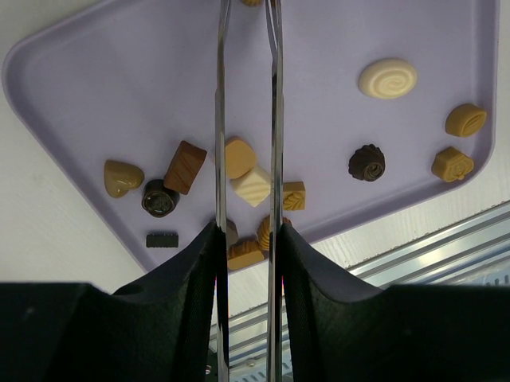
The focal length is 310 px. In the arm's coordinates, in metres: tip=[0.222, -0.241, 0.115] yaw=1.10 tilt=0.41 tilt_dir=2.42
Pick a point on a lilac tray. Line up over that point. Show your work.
Lilac tray: at (318, 120)
Going straight down, the gripper lands at: (236, 160)
Offset right in the image ≈ 0.062 m
Offset up in the image ≈ 0.026 m
Image right, in the arm's axes = (cos(yaw), sin(yaw)) = (cos(1.10), sin(1.10)) = (0.454, 0.891)
Image up, in the arm's axes = (-sin(yaw), cos(yaw)) = (-0.891, 0.454)
Move = offset right × image right + offset up × image up = 0.062 × (0.454, 0.891) + 0.026 × (-0.891, 0.454) = (0.005, 0.067) m
Goal = tip + move = (0.222, -0.241) + (0.005, 0.067) = (0.227, -0.174) m
Distance to move = √(0.005² + 0.067²) = 0.067 m
Already lined up (within 0.02 m)? 0.067 ≥ 0.02, so no
